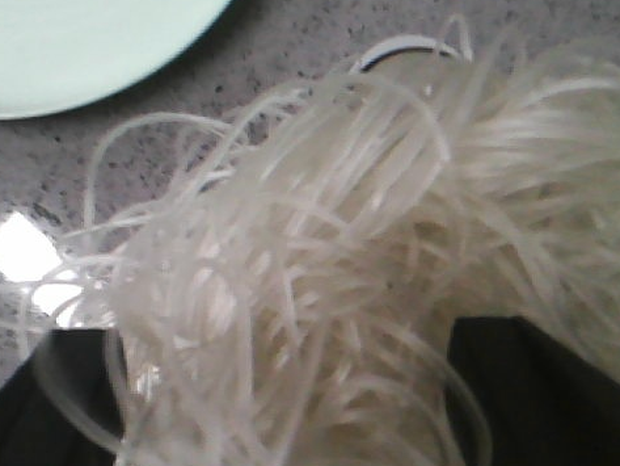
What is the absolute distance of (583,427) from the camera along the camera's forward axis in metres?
0.083

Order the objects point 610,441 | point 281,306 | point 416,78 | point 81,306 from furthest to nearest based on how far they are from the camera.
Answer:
point 81,306 > point 416,78 > point 281,306 > point 610,441

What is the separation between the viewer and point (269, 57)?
22.5 centimetres

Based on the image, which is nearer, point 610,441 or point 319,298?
point 610,441

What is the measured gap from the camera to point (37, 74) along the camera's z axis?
0.219 m

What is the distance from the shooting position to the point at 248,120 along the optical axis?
0.727ft

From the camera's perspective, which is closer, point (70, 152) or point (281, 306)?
point (281, 306)

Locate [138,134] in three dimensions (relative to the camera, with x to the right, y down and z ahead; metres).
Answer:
(-0.060, -0.034, 0.222)

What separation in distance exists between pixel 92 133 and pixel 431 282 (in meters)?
0.154

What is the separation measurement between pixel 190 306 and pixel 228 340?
0.013 meters

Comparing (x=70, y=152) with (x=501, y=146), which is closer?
(x=501, y=146)

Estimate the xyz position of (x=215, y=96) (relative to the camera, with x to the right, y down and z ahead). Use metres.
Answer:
(-0.033, -0.048, 0.223)

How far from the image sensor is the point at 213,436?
9.2cm

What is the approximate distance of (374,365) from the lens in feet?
0.338

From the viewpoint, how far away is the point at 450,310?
0.111 m

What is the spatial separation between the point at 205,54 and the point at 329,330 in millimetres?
149

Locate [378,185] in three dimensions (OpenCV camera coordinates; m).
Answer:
(0.012, -0.008, 0.113)

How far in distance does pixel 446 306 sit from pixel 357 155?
0.030 metres

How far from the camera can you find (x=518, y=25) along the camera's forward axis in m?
0.227

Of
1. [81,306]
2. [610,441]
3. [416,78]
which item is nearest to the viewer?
[610,441]

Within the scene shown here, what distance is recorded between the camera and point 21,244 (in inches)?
8.59

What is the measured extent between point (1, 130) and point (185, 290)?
0.145 meters

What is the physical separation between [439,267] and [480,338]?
0.017 meters
